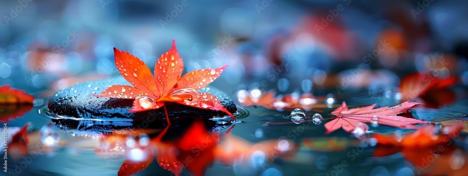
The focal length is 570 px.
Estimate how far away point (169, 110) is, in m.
0.28
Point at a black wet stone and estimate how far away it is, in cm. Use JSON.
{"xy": [120, 107], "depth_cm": 27.8}
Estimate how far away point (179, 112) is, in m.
0.28
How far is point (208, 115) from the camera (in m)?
0.28
